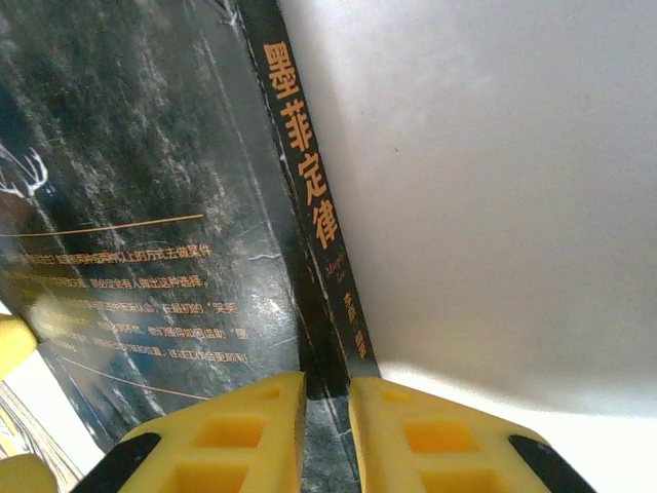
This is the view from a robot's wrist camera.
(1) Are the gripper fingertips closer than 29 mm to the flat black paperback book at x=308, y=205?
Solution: Nope.
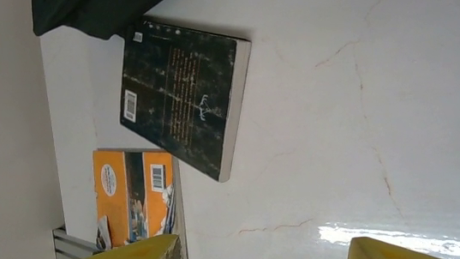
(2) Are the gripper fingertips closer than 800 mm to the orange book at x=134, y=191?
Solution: Yep.
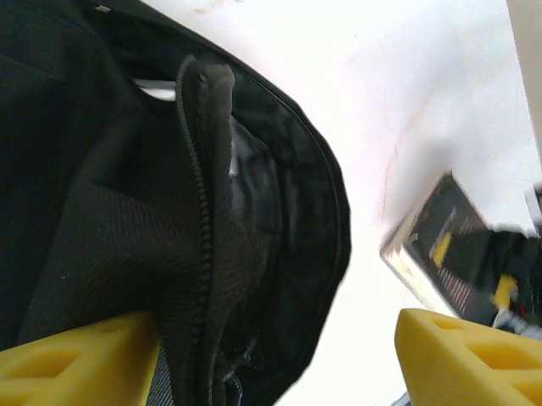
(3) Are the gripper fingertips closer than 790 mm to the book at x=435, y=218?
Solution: Yep.
